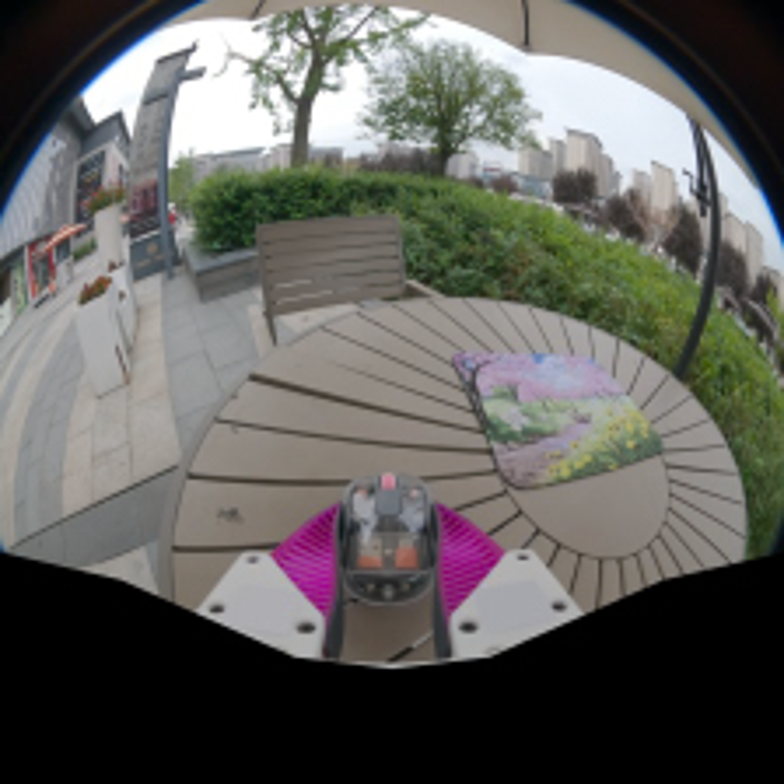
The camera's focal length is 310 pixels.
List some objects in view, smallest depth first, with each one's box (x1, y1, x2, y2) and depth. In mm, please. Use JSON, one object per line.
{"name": "floral mouse pad", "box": [455, 354, 662, 490], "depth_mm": 313}
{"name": "brown slatted chair", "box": [256, 217, 438, 343], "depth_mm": 901}

